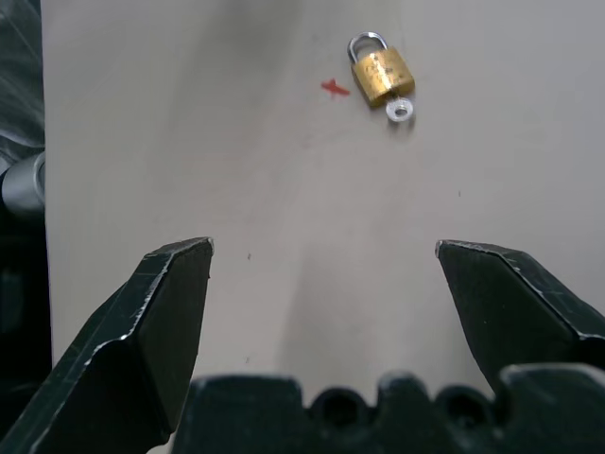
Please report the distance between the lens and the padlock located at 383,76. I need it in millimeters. about 164 mm
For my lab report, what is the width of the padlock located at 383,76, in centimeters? about 2.2 cm
